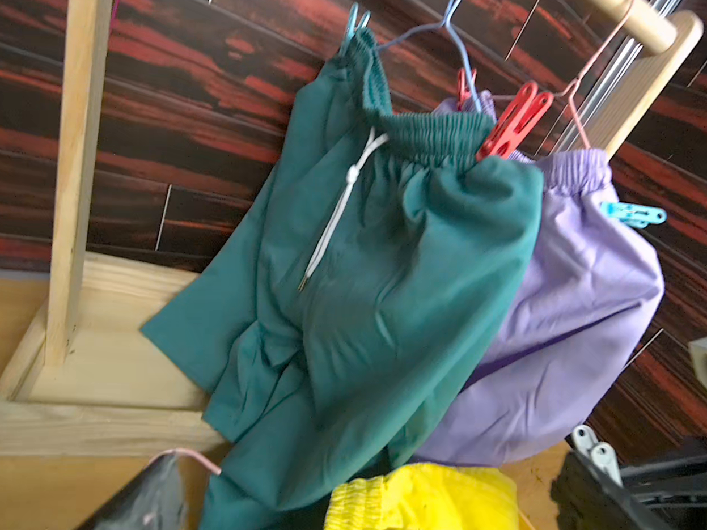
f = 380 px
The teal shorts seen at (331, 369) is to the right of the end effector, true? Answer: no
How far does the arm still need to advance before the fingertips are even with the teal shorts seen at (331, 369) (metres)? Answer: 0.203 metres forward.
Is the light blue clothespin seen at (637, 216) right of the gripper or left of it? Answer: Easy: right.
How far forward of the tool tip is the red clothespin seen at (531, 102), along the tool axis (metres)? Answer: Around 0.204 metres forward.
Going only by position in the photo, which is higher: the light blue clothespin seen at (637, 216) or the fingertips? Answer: The light blue clothespin seen at (637, 216) is higher in the photo.
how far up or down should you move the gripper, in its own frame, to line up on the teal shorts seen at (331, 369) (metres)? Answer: In the tool frame, the vertical correction needed to align with the teal shorts seen at (331, 369) is 0.156 metres down.
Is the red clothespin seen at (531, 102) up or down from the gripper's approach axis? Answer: To aim directly at the red clothespin seen at (531, 102), the end effector must shift, in its own frame, up.
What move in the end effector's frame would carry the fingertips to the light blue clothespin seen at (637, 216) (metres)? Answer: You'd move 0.249 metres right, 0.038 metres down and 0.259 metres forward.
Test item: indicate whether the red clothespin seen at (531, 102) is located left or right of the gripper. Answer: Looks like right.
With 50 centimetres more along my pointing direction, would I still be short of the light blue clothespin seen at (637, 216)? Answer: no
